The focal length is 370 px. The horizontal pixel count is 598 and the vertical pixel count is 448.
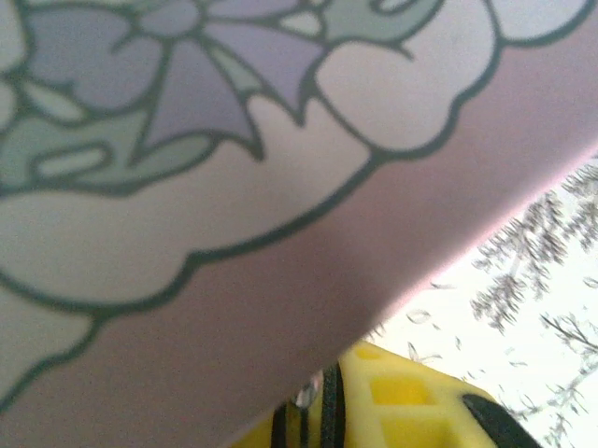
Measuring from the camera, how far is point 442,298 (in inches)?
4.17

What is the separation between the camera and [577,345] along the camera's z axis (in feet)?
0.364

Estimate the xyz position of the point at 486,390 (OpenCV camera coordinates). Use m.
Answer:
(0.032, 0.029, 0.063)

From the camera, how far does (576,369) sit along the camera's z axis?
110 millimetres

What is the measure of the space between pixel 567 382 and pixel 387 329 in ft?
0.195

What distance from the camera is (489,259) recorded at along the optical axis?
111mm

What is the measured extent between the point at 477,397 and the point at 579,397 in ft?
0.244

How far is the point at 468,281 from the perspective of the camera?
10.8cm

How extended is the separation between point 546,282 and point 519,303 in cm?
1.2

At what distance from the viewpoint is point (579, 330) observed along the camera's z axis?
112mm

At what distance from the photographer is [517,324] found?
10.9 centimetres

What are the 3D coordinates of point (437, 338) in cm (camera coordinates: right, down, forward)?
(3.9, 3.3, 10.4)

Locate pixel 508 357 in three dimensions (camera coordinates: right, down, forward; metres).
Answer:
(0.061, 0.039, 0.107)

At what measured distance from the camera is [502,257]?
0.111m

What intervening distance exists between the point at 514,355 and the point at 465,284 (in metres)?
0.025

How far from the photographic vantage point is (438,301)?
106 millimetres

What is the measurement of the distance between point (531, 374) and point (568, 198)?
5.8 cm
